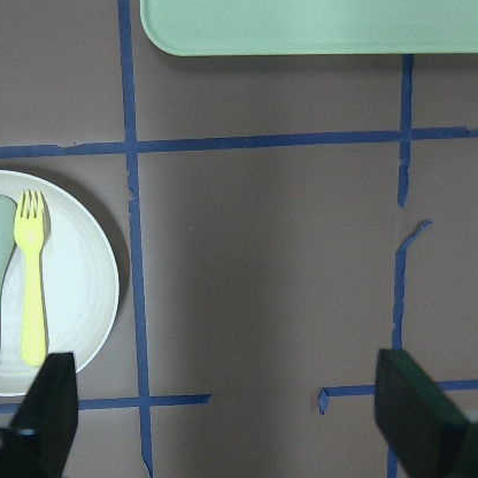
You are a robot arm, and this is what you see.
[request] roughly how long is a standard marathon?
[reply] a marathon is about 42.2 kilometres, or 26.2 miles.
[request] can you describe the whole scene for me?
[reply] a grey surface is marked off with strips of blue tape, some of them broken or peeling. a round white plate with utensils on it sits at the left, and part of a light green tray shows at the top. two dark gripper fingers poke in at the bottom corners.
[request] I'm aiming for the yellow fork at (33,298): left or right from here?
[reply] left
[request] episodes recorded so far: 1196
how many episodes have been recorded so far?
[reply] 1196 episodes
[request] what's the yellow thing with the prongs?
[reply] a fork
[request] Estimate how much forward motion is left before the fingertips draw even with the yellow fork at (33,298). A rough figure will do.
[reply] 309 mm
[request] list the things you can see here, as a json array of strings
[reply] ["white plate", "yellow fork", "grey-green utensil", "light green tray", "blue tape", "grey table", "black gripper fingers"]
